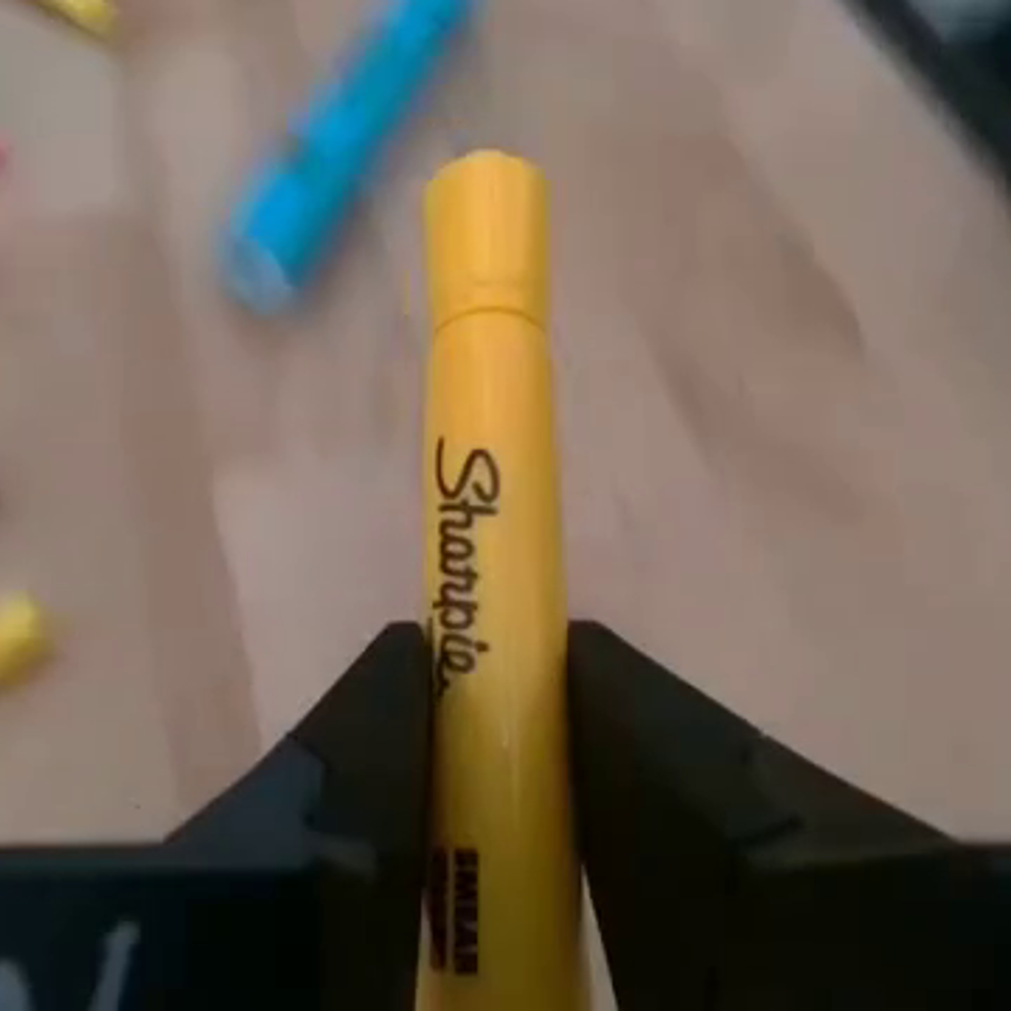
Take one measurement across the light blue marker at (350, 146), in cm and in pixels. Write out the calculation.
Physical size: about 1.8 cm
Edge pixels: (303, 119), (376, 162)
Apparent size = sqrt((376 - 303)^2 + (162 - 119)^2) = 85 px
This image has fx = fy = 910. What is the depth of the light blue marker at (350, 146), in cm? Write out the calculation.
Depth = focal length * physical size / apparent size = 910 * 1.8 / 85 = 19.3 cm
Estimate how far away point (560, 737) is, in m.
0.094
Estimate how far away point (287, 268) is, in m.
0.182
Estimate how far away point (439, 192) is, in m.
0.116
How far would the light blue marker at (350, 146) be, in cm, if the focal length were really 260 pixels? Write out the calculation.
Depth = focal length * physical size / apparent size = 260 * 1.8 / 85 = 5.5 cm
